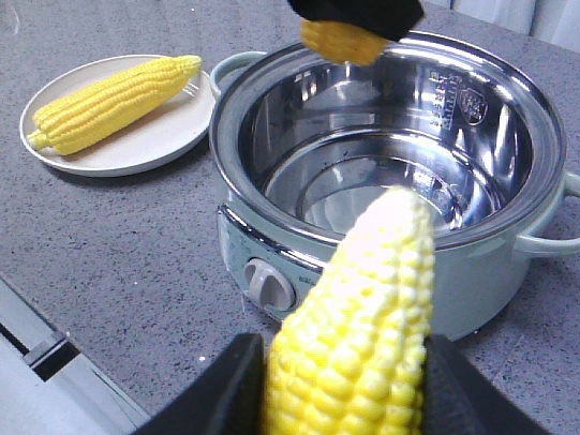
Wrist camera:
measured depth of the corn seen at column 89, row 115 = 0.52m
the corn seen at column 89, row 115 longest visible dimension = 0.19m
